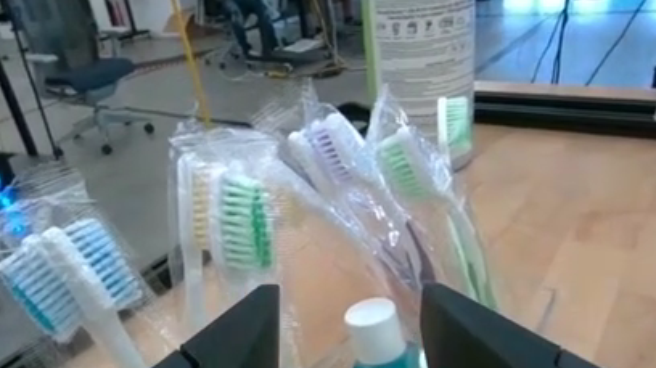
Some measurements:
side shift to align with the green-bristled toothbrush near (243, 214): left: 0.026 meters
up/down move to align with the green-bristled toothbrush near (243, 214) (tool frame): up: 0.006 meters
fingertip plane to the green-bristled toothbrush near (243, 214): 0.036 meters
